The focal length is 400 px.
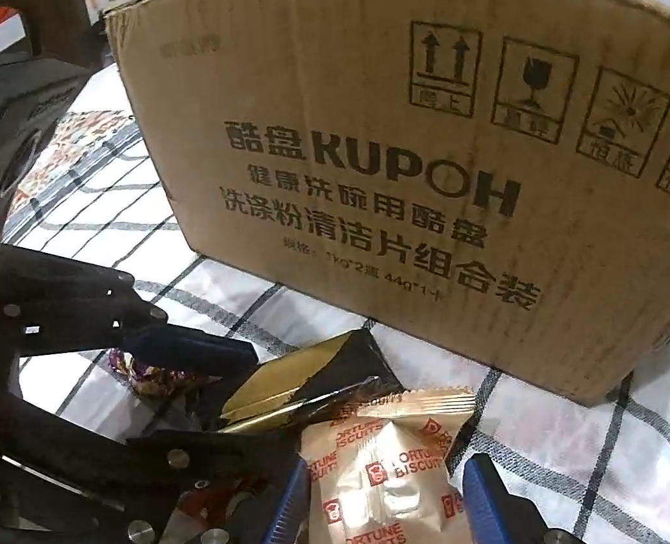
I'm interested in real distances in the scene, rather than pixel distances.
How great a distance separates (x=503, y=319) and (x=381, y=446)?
2.51 inches

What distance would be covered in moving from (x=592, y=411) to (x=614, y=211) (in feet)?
0.34

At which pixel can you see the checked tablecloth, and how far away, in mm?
(669,461), 113 mm

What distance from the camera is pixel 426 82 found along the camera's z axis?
8.9 cm

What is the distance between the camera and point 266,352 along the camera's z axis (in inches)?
6.99

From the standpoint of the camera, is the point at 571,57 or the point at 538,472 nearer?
the point at 571,57

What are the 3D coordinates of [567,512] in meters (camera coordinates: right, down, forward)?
(0.087, 0.087, 0.110)

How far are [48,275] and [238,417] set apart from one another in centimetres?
9.3

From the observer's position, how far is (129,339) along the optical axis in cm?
13.6

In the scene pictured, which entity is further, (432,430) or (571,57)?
(432,430)

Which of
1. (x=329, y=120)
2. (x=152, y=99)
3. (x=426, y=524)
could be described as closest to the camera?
(x=426, y=524)

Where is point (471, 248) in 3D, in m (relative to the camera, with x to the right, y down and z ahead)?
(0.042, -0.008, 0.119)

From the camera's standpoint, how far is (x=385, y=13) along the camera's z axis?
0.08m

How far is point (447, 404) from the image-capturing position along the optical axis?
0.12 meters

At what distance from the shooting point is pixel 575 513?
0.11 metres

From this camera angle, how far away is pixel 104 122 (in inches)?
19.05

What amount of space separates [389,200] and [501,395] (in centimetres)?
9.4

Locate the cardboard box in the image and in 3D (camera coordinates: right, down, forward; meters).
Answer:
(444, 183), at (0.030, -0.026, 0.108)

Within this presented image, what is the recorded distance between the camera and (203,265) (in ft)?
0.73
